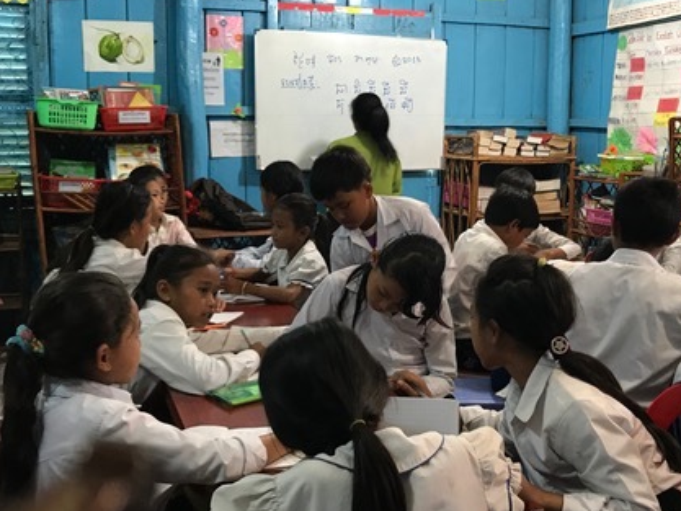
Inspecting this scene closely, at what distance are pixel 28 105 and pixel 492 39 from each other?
2.84 m

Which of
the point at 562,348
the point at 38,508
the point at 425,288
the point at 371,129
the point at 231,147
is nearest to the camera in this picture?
the point at 38,508

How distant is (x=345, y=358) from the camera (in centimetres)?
119

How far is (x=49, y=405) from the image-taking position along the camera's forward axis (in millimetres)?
1577

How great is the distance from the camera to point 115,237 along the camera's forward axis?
3.07m

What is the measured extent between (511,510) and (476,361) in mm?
1733

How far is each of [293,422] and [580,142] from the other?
15.4ft

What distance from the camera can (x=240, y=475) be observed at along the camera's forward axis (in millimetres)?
1550

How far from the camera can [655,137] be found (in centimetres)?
469

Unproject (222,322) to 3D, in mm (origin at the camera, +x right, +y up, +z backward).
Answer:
(-378, -216, -2758)

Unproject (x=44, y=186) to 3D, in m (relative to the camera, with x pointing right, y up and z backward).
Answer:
(-1.50, 0.35, -4.39)

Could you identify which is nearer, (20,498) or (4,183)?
(20,498)

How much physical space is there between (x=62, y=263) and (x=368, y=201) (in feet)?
4.37

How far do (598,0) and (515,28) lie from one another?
55 centimetres

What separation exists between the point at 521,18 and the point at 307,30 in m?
1.46

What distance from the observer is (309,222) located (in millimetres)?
3110

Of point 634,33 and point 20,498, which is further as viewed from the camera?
point 634,33

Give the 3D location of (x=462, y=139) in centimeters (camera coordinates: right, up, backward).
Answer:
(76, 72, -521)

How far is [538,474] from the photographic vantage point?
1.56m

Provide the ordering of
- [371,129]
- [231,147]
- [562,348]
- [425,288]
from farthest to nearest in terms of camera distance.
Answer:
[231,147] > [371,129] > [425,288] > [562,348]

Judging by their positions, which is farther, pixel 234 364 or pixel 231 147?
pixel 231 147

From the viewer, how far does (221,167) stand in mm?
5042

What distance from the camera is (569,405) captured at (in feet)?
4.66
